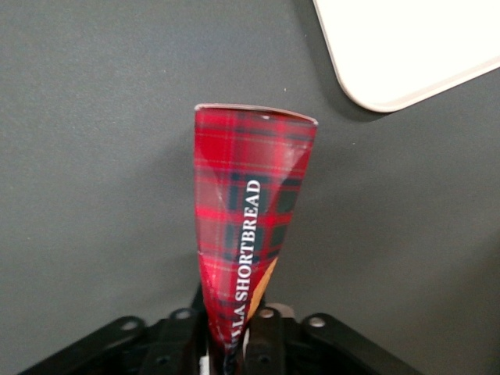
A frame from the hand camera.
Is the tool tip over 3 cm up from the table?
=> yes
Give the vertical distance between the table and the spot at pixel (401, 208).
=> It's 0.0 cm up.
